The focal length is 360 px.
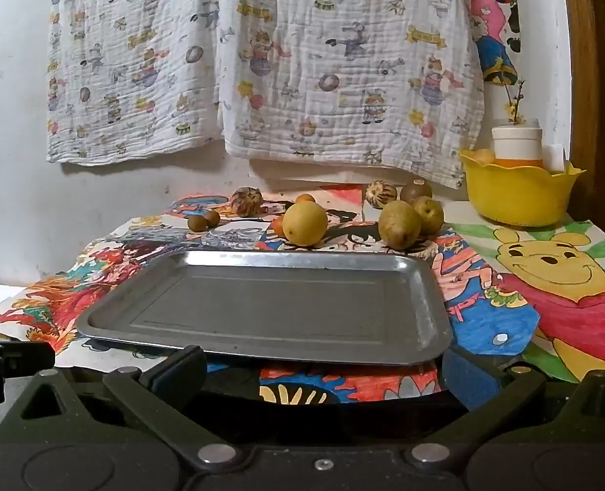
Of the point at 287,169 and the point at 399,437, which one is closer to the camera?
the point at 399,437

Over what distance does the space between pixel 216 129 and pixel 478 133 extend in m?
0.485

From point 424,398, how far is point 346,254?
0.217 m

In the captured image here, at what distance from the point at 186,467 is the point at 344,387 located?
175 mm

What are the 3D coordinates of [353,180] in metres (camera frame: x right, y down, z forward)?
(0.092, -0.119, 0.656)

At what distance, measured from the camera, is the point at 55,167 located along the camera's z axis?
0.778m

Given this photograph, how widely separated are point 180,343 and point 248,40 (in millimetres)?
530

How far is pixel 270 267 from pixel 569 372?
1.026 ft

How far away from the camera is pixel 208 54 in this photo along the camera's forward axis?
0.609 metres

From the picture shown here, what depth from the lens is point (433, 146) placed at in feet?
1.936

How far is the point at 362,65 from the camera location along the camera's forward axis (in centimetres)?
57.2

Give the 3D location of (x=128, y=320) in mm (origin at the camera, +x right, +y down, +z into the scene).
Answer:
(-159, 67, 300)

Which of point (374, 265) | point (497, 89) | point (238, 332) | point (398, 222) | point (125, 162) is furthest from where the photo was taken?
point (125, 162)

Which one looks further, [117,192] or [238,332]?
[117,192]

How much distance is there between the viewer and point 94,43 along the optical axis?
2.076 feet

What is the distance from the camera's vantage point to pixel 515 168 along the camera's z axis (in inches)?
16.49

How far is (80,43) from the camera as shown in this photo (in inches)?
25.00

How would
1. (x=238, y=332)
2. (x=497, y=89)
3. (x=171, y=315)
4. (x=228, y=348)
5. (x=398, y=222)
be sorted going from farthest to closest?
1. (x=497, y=89)
2. (x=398, y=222)
3. (x=171, y=315)
4. (x=238, y=332)
5. (x=228, y=348)

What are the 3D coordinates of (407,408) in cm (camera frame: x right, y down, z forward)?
(6.0, 9.4, 18.8)

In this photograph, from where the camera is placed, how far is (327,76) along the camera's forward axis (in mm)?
589

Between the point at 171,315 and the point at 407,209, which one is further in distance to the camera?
the point at 407,209

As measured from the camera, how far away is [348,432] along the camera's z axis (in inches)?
7.38

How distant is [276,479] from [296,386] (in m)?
0.177
